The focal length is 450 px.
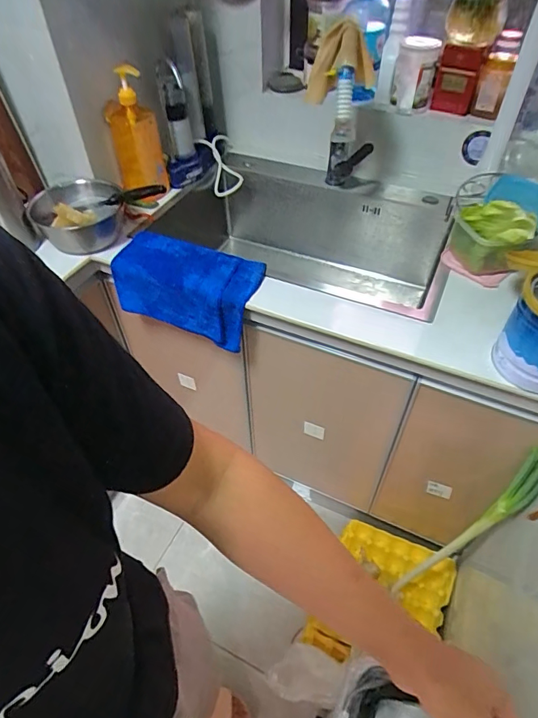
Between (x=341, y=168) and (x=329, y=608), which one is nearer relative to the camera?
(x=329, y=608)

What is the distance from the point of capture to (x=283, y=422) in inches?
41.71

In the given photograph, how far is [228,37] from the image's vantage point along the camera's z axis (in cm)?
103.2

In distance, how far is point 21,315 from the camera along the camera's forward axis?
21.2 centimetres

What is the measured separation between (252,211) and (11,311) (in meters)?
1.038

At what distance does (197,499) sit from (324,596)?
0.123m

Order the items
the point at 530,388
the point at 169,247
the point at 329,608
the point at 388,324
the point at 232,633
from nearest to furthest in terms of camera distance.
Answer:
the point at 329,608 < the point at 530,388 < the point at 388,324 < the point at 169,247 < the point at 232,633

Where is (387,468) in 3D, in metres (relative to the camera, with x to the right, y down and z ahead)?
(0.278, 0.256, 1.059)

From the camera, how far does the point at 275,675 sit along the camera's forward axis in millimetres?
889

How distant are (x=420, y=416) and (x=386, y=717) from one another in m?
0.532

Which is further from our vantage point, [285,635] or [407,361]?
[285,635]

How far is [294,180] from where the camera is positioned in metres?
1.073

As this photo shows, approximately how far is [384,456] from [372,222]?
54.7cm

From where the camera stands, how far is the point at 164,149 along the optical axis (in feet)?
3.336

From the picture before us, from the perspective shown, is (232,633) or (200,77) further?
(232,633)

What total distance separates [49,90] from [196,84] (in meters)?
0.309

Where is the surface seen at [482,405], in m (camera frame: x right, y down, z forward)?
(0.370, 0.081, 0.783)

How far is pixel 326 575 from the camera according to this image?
0.345 meters

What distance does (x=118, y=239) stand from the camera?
933mm

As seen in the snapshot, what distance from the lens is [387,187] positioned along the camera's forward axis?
3.442 feet

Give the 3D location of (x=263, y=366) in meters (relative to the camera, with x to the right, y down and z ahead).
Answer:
(-0.011, 0.015, 0.962)

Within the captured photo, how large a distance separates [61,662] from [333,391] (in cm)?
74.4

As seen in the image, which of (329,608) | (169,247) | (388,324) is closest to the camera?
(329,608)
